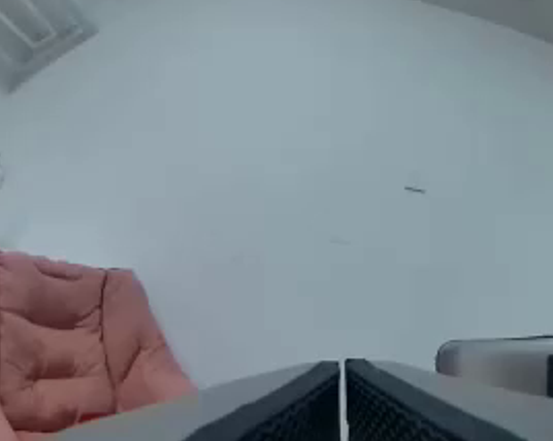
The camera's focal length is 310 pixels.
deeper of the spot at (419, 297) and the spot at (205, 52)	the spot at (205, 52)
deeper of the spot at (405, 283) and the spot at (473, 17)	the spot at (473, 17)
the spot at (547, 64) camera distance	1.18 metres
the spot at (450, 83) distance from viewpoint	1.22 metres
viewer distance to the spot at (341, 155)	1.22 metres
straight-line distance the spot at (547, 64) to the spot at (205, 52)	1.83 metres
